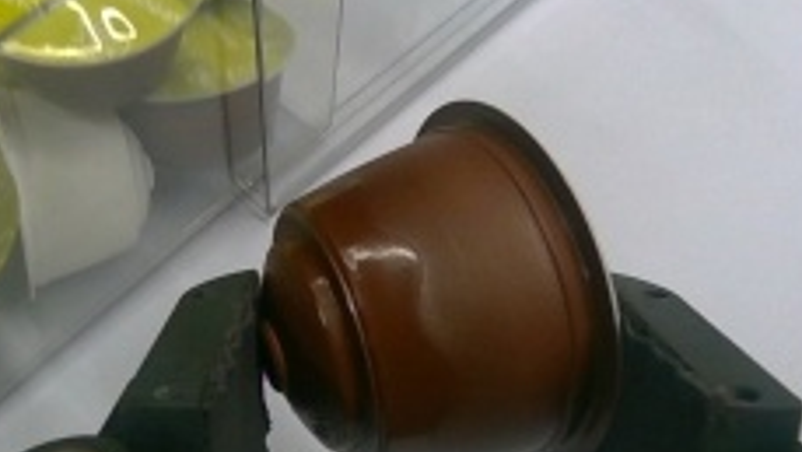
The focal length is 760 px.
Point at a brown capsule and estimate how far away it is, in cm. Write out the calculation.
Pixel: (439, 296)
Edges: (265, 294), (608, 281)
Size in the image = sqrt((608 - 265)**2 + (294 - 281)**2) = 343 px
Actual size ~ 4.0 cm
Depth = focal length * actual size / size in the image = 760 * 4.0 / 343 = 8.9 cm
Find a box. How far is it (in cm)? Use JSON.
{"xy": [306, 40], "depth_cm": 18.8}
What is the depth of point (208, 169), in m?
0.199
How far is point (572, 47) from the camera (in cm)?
25.8
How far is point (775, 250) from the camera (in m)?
0.229
